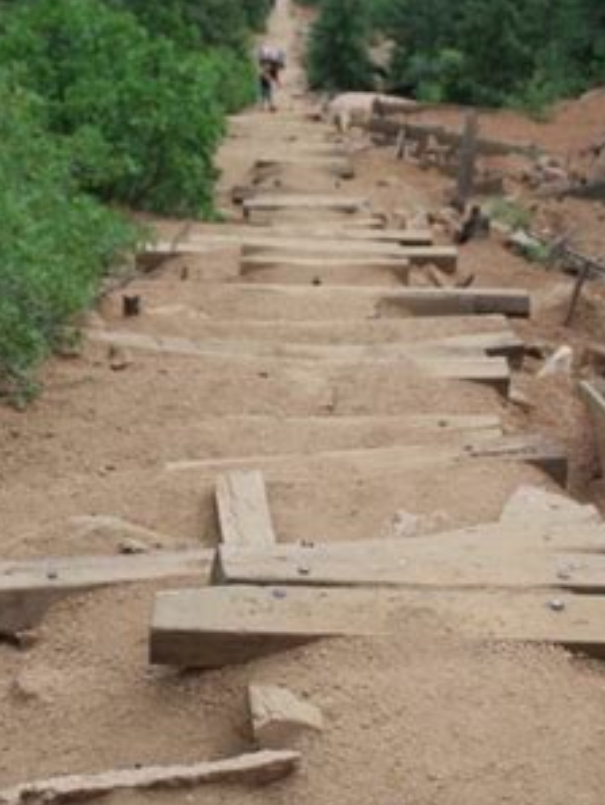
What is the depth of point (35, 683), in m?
3.60
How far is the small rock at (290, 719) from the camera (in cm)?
303.3
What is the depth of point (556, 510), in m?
4.36
